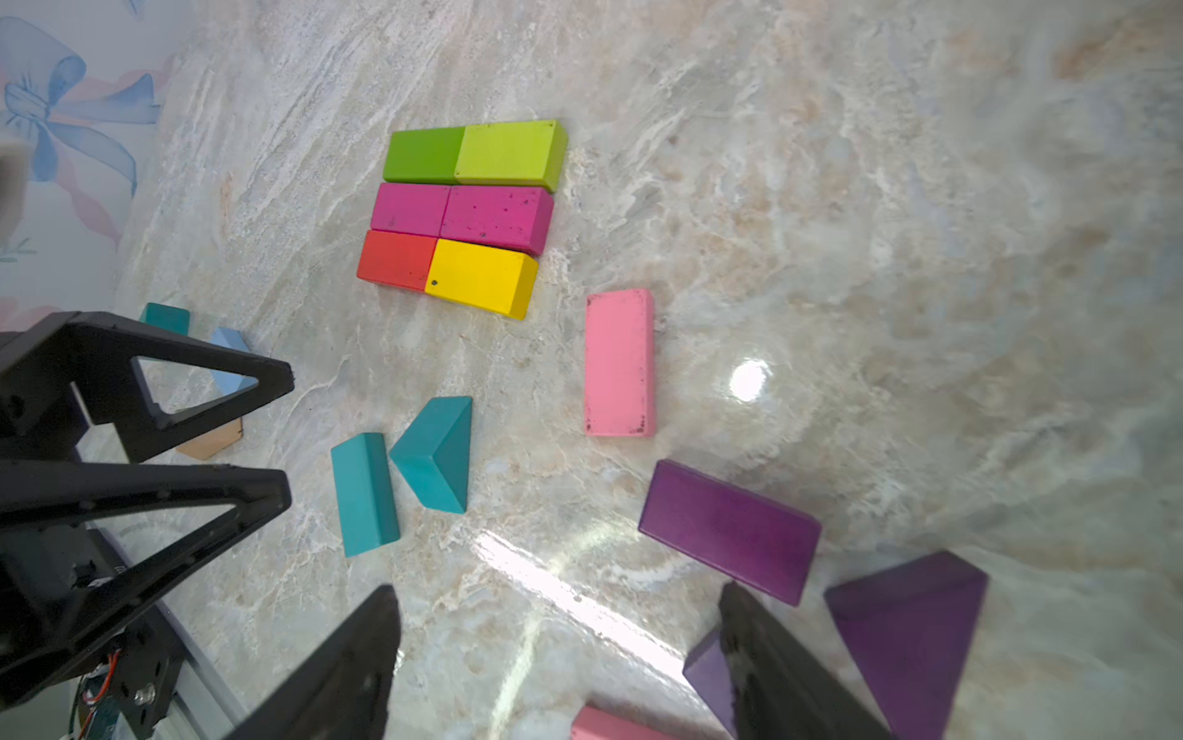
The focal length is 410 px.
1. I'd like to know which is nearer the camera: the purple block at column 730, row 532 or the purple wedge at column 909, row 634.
the purple wedge
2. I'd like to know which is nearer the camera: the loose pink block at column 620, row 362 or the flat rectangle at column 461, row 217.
the loose pink block
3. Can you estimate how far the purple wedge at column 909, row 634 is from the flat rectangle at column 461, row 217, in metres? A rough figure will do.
0.24 m
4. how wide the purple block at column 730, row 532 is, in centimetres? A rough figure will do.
3 cm
